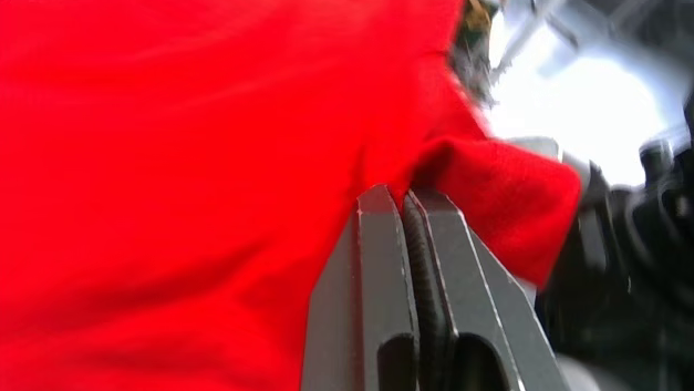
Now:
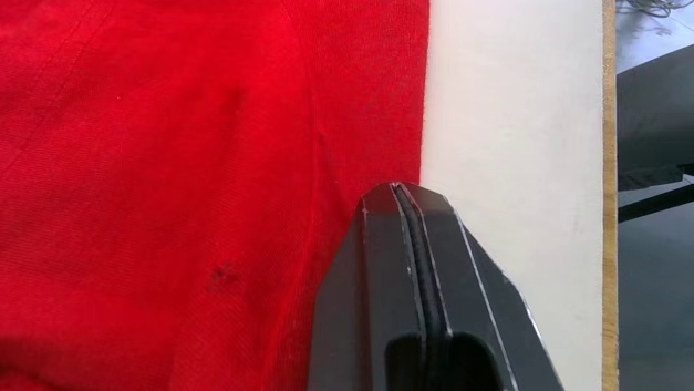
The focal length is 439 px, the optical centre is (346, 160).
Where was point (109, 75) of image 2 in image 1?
[59, 129]
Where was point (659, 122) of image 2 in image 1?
hidden
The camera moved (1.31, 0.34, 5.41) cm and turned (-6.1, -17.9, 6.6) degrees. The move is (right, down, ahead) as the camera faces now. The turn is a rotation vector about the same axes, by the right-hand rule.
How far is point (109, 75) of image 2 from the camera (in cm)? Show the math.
Match in image 1: (59, 129)
Lens distortion: small
With the camera's turn undone = (59, 129) rotated by (6.1, 17.9, -6.6) degrees = (221, 111)
Disparity in x = 221 - 109 = 112 px
Pixels from centre = 221 - 346 = -125 px
Depth = (focal length · move right - pixels from centre · move ahead) / disparity = (439 · 1.31 - (-125) · 5.41) / 112 = (575.09 - (-676.25)) / 112 = 1251.34 / 112 = 11.2 cm
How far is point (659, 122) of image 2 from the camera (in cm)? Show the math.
Match in image 1: hidden, so can't triangulate
Depth ≈ 36.0 cm
